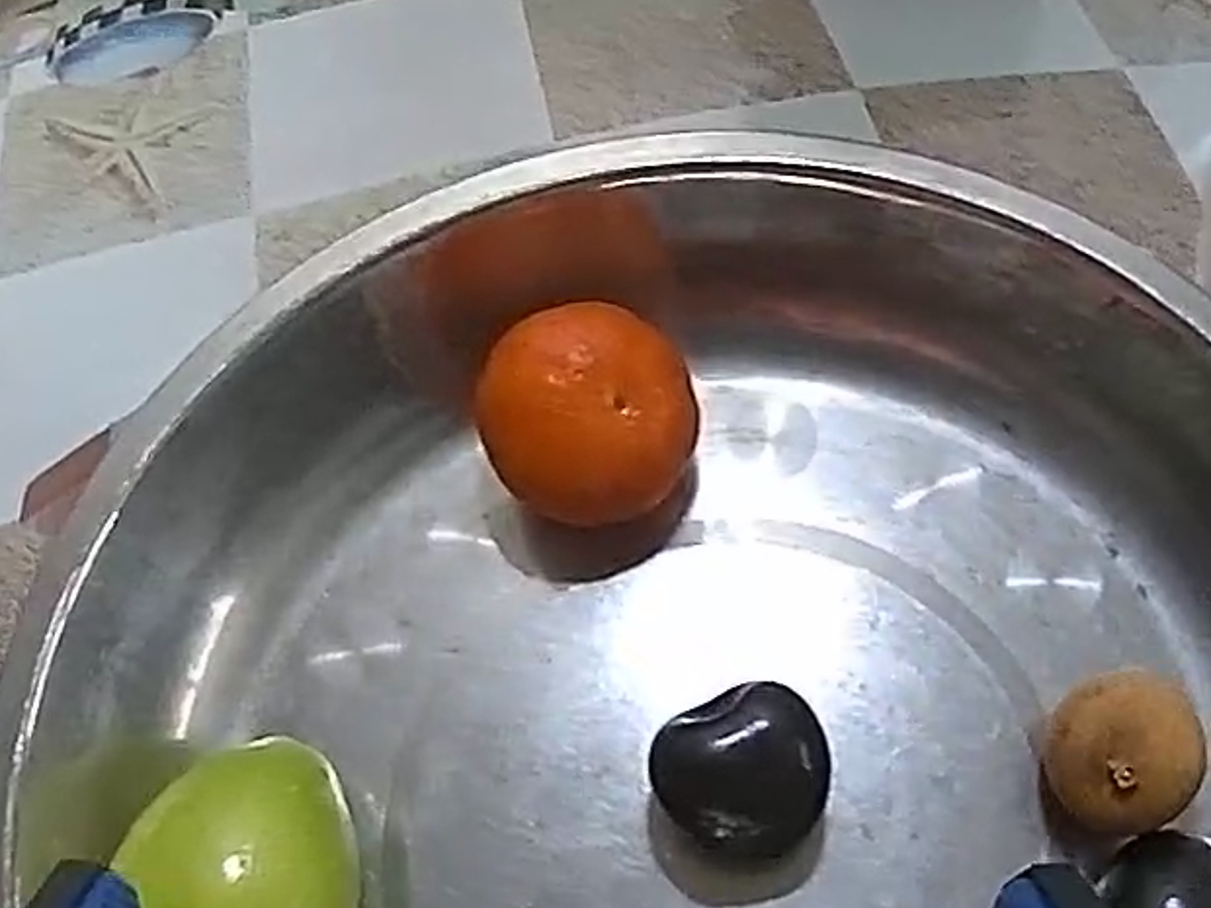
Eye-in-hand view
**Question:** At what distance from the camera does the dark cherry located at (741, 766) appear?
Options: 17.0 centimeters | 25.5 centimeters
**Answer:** 17.0 centimeters

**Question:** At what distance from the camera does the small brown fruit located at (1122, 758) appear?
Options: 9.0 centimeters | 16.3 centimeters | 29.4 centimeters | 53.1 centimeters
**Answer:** 16.3 centimeters

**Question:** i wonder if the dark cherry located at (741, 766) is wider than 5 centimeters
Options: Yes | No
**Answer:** No

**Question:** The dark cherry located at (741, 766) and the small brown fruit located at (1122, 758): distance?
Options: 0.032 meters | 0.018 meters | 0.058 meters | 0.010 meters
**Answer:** 0.058 meters

